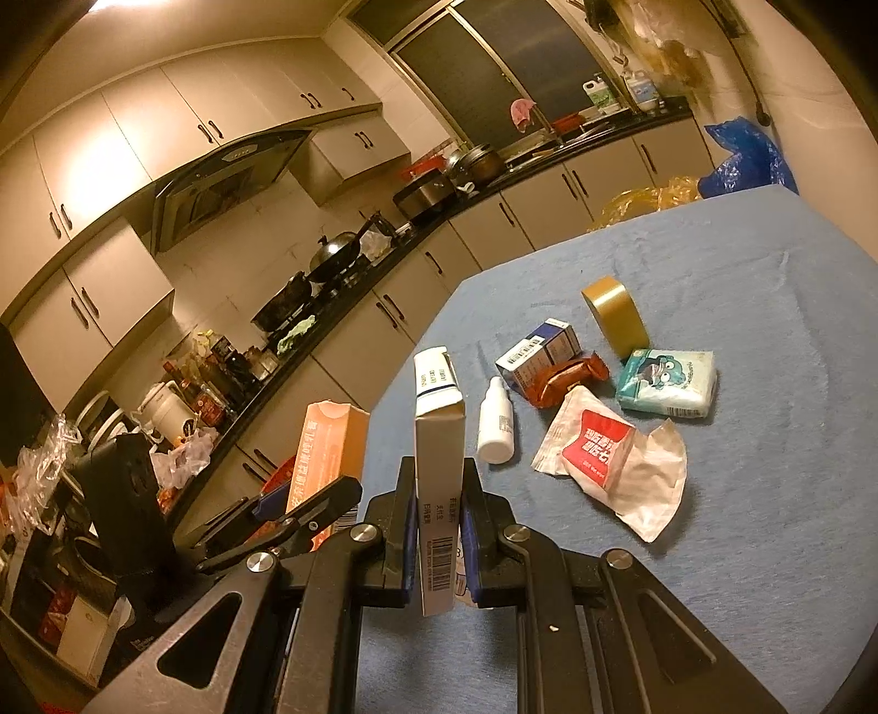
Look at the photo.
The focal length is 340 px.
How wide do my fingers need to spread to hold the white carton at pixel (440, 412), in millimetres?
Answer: 13 mm
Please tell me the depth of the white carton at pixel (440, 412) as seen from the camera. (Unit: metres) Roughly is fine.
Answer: 0.09 m
